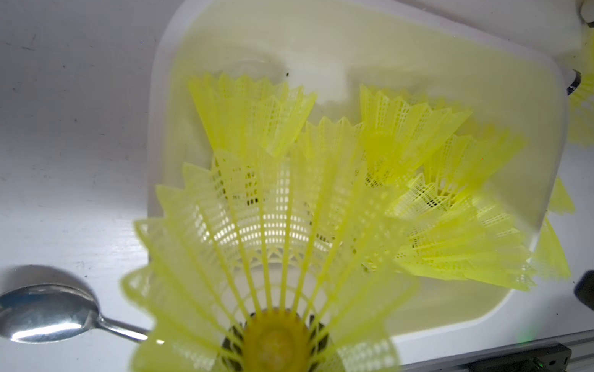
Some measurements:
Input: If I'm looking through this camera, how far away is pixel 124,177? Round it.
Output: Roughly 14 centimetres
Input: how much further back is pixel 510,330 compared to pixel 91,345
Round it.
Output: Roughly 19 centimetres
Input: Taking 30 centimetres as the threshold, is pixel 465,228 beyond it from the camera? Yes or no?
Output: No
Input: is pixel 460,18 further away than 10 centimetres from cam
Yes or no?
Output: Yes
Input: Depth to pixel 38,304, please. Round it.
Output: Roughly 13 centimetres
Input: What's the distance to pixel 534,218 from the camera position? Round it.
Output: Roughly 18 centimetres
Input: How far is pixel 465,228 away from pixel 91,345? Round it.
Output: Roughly 25 centimetres
